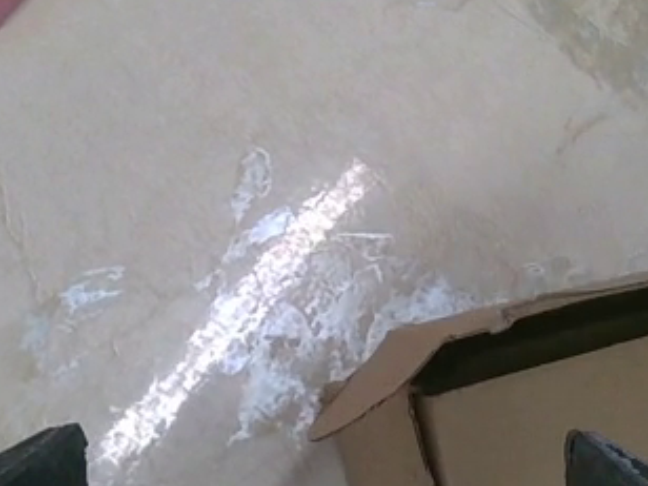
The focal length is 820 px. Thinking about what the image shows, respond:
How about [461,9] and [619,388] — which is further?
[461,9]

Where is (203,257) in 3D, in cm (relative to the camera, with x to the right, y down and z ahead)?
(-4.6, 0.6, 31.8)

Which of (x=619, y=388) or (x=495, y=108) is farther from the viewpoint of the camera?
(x=495, y=108)

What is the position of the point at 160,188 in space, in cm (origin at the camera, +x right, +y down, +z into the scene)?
(-6.3, -2.1, 32.4)

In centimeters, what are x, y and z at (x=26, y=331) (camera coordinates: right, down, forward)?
(-10.7, 3.2, 29.8)

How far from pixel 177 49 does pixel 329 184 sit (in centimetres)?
8.2

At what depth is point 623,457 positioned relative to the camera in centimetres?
12.2

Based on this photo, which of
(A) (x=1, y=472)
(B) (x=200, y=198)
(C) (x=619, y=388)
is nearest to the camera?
(A) (x=1, y=472)

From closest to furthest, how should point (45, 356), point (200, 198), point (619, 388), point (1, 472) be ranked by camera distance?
point (1, 472) → point (619, 388) → point (45, 356) → point (200, 198)

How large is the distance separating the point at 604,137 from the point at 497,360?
0.17 m

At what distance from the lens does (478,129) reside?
14.15 inches

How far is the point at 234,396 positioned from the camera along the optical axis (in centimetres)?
30.4

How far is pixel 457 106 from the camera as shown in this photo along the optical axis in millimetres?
361

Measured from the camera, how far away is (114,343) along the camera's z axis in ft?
0.99

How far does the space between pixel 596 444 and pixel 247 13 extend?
271 millimetres

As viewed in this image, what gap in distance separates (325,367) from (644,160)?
17.9 centimetres

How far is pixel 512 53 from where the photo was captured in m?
0.38

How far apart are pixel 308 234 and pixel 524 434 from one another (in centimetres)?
13.8

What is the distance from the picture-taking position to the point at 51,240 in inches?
12.19

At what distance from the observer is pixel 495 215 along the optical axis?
348mm

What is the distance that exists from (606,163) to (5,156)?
252 mm

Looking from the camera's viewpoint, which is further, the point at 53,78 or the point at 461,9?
the point at 461,9

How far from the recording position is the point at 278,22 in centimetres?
35.7
